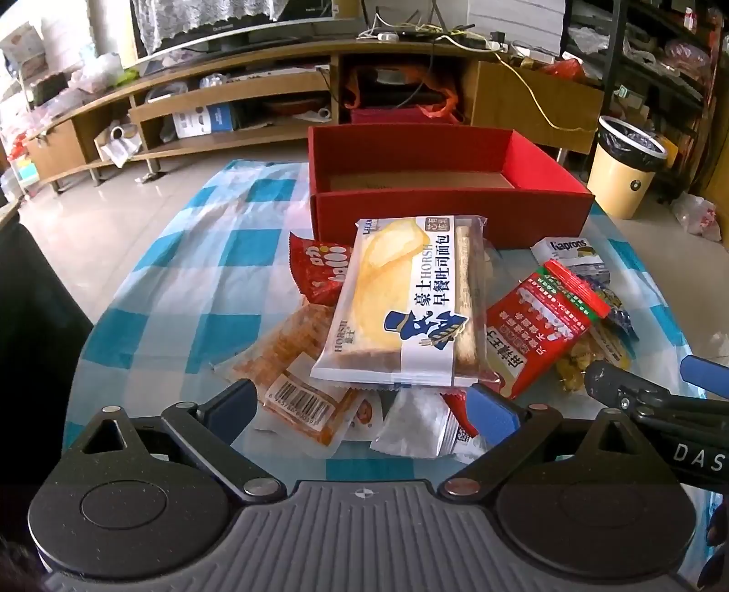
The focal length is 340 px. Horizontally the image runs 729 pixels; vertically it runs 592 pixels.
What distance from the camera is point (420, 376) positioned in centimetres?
17.7

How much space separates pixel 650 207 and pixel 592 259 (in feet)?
3.655

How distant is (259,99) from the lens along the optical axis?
3.254ft

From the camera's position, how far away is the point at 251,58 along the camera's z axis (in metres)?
0.730

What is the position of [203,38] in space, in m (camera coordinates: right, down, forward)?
(-0.549, -0.917, 0.795)

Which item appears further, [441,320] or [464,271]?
[464,271]

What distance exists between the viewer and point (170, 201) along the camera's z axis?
3.041ft

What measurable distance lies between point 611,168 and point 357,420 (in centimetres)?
105.7

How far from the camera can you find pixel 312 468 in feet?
0.629

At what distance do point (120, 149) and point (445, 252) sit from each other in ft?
4.275

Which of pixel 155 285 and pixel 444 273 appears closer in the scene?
pixel 444 273

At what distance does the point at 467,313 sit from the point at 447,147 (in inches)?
11.52

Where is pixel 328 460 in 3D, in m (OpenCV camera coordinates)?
(-0.022, 0.094, 0.194)

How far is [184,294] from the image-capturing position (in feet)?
0.915

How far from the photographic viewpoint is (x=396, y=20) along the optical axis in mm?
898

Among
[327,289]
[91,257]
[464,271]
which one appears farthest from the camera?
[91,257]

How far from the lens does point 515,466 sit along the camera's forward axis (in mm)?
64

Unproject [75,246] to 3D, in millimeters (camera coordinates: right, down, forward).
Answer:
(-978, -207, 836)

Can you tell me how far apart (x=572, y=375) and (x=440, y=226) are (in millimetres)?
145

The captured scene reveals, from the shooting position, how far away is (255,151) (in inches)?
42.45

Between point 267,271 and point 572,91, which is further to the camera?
point 572,91

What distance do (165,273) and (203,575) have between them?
32.1 cm

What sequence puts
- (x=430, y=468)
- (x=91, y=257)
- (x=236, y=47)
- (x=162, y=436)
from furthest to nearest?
(x=236, y=47), (x=91, y=257), (x=430, y=468), (x=162, y=436)
